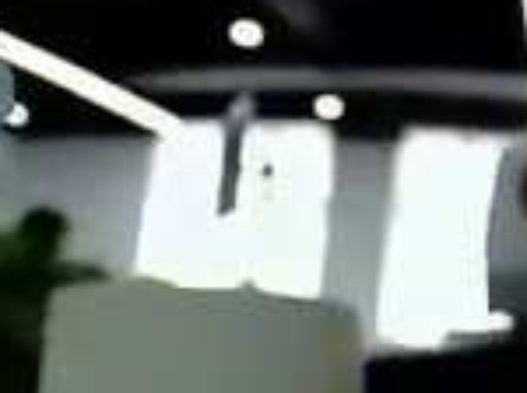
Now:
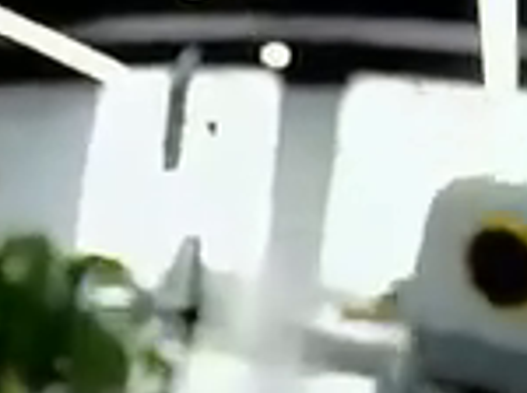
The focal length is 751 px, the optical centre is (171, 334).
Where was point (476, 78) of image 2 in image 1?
[526, 124]
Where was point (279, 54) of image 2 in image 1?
[332, 105]
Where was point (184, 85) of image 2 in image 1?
[238, 132]
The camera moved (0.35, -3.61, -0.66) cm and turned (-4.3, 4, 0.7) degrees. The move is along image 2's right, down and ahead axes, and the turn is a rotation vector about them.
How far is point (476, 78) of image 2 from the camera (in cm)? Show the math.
Match in image 1: (526, 124)
Lens distortion: too large to triangulate
Depth: about 491.4 cm
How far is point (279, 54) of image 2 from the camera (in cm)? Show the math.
Match in image 1: (332, 105)
Lens distortion: too large to triangulate
Depth: about 540.8 cm
